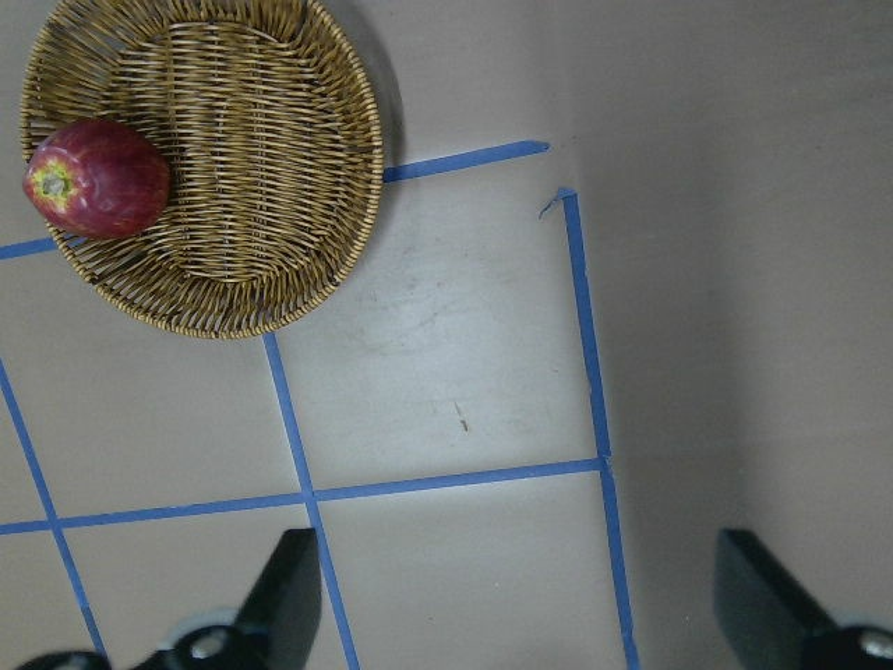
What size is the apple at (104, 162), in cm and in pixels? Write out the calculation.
Actual span ≈ 8.0 cm
Endpoints: (79, 235), (119, 123)
Apparent span = √((119 - 79)² + (235 - 123)²) = 119 px
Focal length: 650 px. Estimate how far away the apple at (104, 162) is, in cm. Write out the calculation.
Depth = focal length · actual span / apparent span = 650 · 8.0 / 119 = 43.7 cm
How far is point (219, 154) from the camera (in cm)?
47.1
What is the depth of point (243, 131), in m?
0.464
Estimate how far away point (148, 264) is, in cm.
49.5
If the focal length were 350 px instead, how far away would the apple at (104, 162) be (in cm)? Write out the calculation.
Depth = focal length · actual span / apparent span = 350 · 8.0 / 119 = 23.5 cm
